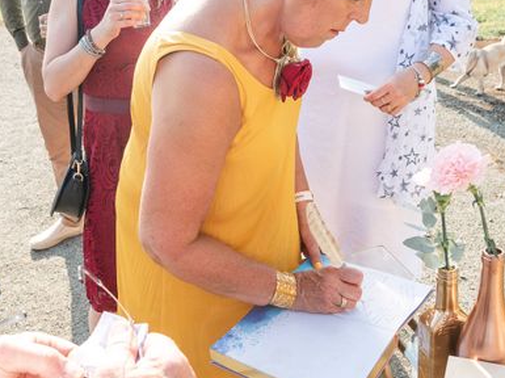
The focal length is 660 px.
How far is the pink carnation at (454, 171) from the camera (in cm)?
154.4
